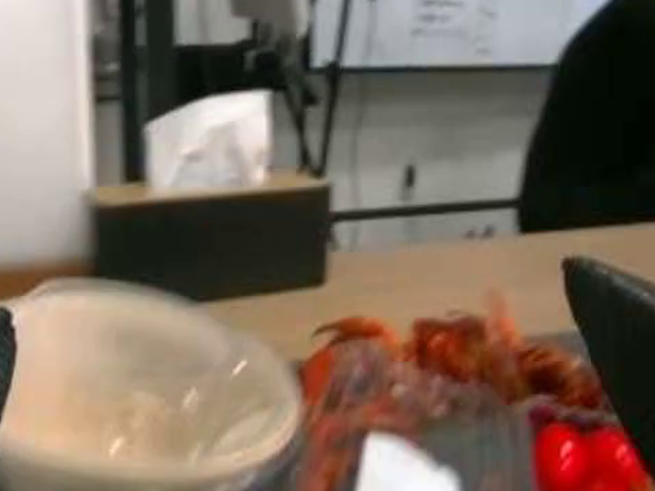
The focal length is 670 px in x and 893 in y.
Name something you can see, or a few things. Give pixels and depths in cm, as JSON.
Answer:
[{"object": "beige paper bowl", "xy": [141, 431], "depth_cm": 36.3}]

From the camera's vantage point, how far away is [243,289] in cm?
64.0

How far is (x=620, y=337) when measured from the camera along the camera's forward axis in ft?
0.366

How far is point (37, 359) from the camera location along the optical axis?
0.374 meters

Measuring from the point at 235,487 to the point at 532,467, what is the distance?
0.515 feet

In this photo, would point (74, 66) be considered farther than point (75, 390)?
Yes

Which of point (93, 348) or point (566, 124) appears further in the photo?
point (566, 124)

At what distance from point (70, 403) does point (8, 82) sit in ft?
0.996

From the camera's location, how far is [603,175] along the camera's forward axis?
192.3 cm

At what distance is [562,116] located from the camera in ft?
6.641

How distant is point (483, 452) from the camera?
1.254 ft

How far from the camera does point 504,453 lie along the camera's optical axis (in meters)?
0.370

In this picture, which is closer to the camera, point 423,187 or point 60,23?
point 60,23

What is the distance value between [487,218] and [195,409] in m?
3.116

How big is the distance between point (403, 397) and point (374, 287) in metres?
0.281

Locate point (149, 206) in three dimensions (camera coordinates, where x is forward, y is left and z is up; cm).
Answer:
(58.1, 15.9, 2.6)

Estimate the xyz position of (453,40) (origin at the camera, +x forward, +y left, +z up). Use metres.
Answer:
(2.890, -0.508, 0.639)

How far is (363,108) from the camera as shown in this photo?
3024mm
